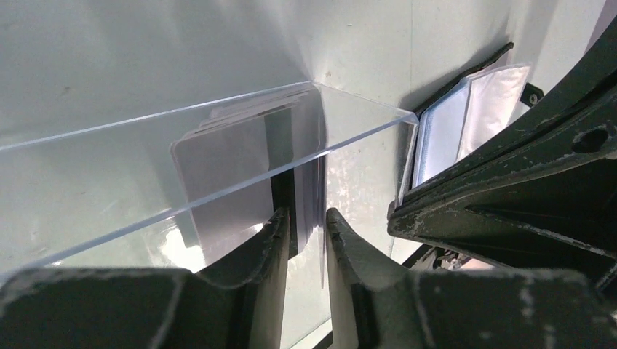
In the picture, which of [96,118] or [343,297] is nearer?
[343,297]

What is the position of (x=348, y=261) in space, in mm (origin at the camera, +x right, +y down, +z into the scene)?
(10, 23, 83)

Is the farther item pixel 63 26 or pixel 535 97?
pixel 535 97

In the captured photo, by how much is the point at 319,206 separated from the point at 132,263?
3.54 inches

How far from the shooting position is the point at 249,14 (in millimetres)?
125

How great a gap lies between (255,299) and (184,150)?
8.6 cm

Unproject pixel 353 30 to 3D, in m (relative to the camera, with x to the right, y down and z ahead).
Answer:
(0.023, -0.076, 0.164)

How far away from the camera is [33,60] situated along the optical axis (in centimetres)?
9.1

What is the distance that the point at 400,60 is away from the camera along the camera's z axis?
19.9 cm

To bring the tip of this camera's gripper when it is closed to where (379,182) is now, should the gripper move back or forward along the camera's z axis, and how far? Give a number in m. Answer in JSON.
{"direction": "forward", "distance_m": 0.098}

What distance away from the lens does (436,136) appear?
0.255m

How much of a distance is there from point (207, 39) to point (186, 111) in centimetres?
2.9

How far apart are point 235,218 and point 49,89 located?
80mm

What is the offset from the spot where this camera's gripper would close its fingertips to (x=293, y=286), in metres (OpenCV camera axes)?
(-0.011, 0.064, 0.083)

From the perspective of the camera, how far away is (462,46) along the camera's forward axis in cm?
24.0

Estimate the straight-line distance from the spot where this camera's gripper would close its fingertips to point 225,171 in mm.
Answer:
46

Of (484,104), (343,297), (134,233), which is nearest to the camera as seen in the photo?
(343,297)

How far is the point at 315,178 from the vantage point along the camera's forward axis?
0.149 meters

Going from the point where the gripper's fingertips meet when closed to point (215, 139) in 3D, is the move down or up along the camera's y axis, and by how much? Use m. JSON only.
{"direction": "up", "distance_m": 0.033}

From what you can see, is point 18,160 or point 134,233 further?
point 134,233

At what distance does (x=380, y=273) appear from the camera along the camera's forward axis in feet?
0.245

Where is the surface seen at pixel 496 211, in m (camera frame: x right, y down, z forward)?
(0.074, 0.015, 0.125)

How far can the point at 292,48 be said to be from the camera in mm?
145

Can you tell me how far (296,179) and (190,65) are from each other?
0.065 metres

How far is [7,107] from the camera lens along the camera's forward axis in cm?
9.2

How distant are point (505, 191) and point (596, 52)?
0.056 m

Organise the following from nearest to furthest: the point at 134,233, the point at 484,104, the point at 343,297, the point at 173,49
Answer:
the point at 343,297 < the point at 173,49 < the point at 134,233 < the point at 484,104
